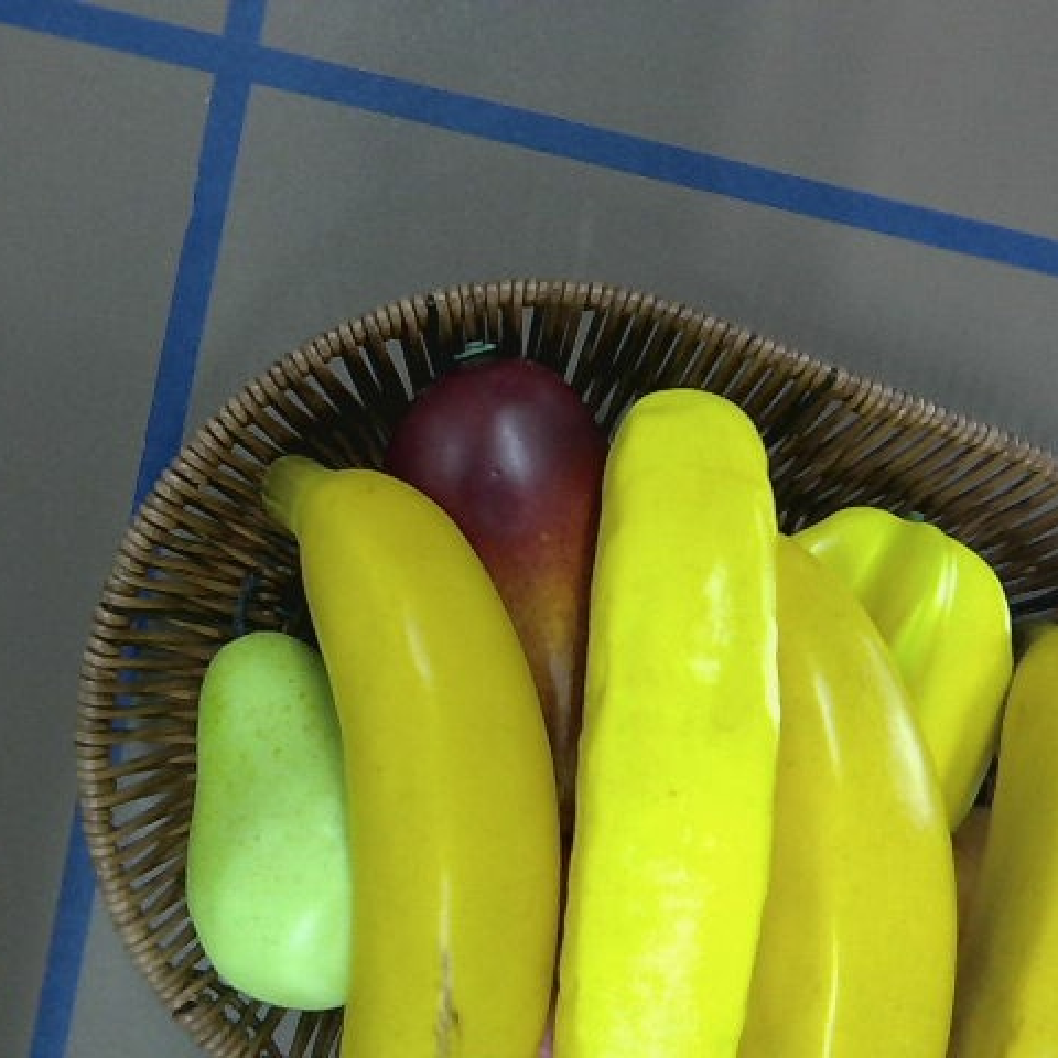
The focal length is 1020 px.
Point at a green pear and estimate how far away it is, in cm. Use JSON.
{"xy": [265, 816], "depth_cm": 23.5}
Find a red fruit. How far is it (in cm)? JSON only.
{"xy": [510, 474], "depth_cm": 23.7}
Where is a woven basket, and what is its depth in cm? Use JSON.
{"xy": [164, 596], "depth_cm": 26.2}
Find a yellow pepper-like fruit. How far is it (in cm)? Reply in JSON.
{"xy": [924, 609], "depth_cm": 25.2}
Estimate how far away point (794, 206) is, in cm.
29.7
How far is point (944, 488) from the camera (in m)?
0.276
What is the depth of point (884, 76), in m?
0.295
